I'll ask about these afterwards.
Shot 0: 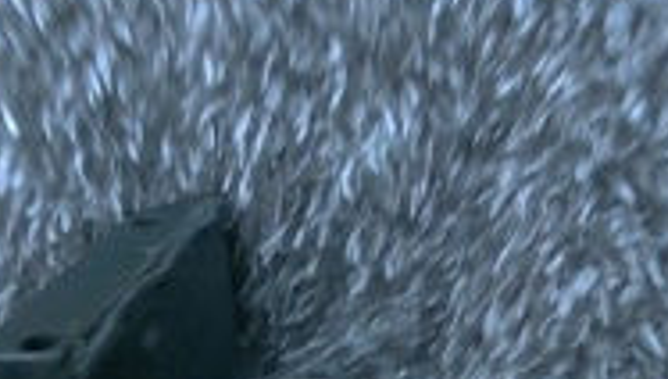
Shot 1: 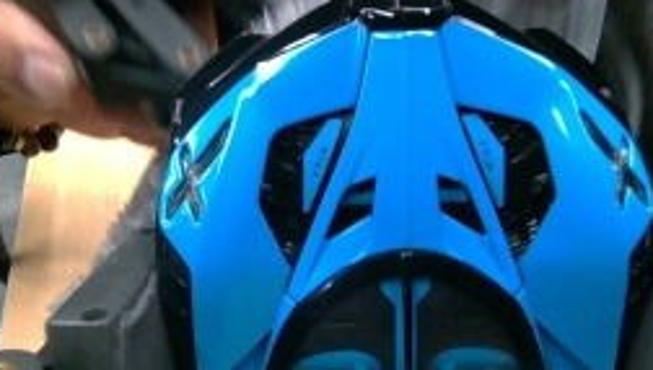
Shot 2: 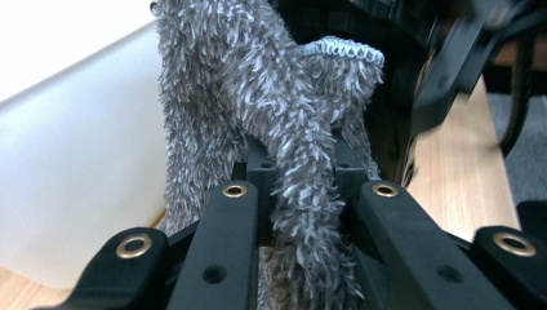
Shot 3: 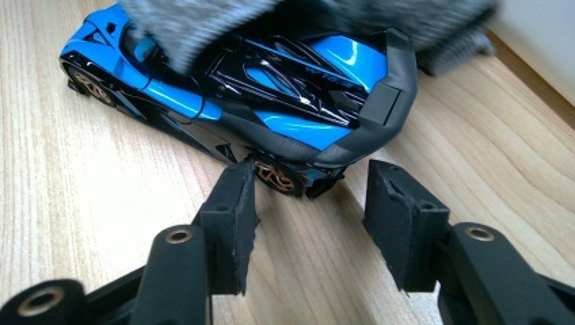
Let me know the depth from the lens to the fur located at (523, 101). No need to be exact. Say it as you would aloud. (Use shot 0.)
ten centimetres
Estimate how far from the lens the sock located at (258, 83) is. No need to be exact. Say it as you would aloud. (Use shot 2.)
nine centimetres
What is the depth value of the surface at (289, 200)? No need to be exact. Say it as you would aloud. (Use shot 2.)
eight centimetres
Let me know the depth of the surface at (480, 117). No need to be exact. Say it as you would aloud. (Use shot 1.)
seven centimetres
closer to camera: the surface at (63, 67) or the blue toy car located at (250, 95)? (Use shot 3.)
the blue toy car located at (250, 95)
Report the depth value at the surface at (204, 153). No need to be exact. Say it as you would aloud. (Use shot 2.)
twelve centimetres
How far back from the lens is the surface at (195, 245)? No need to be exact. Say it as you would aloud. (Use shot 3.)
six centimetres
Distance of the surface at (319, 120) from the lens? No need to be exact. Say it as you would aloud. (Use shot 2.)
nine centimetres
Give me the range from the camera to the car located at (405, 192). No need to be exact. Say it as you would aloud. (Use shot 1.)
seven centimetres
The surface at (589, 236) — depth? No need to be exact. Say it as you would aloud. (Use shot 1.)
seven centimetres
